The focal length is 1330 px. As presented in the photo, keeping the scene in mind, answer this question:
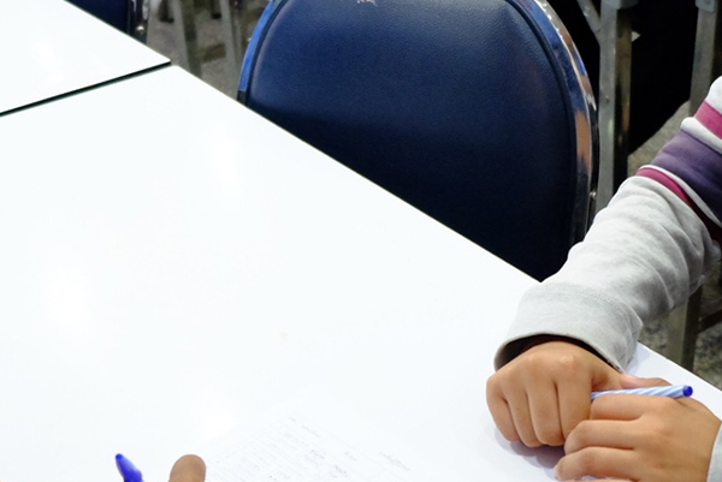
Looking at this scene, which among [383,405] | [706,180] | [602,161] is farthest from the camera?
[602,161]

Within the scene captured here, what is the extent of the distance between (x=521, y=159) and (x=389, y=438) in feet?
1.83

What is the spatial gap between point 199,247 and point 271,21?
0.42 m

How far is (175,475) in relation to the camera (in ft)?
2.86

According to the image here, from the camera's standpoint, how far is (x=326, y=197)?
1318 mm

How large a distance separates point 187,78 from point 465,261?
53 cm

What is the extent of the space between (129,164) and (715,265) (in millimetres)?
605

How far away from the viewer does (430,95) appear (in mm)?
1487

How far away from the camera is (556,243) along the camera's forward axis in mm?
1483

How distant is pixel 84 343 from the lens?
111 centimetres

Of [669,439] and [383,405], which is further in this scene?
[383,405]

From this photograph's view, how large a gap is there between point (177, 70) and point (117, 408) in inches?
26.3

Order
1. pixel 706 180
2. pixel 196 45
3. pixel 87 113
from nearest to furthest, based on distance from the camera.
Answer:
pixel 706 180 < pixel 87 113 < pixel 196 45

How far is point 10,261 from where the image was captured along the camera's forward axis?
1232 mm

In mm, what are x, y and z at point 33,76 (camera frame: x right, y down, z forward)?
(-389, -196, 1627)

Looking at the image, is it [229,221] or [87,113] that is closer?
[229,221]

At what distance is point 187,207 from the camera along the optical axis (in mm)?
1313

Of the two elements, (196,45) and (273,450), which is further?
(196,45)

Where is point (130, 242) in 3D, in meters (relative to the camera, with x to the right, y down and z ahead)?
(-0.21, 0.00, 1.25)

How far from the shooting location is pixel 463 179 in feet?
4.93

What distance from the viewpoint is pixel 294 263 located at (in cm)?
121

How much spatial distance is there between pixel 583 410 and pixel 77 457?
0.37 m

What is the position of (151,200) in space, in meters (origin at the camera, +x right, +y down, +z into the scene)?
(-0.21, -0.04, 1.33)
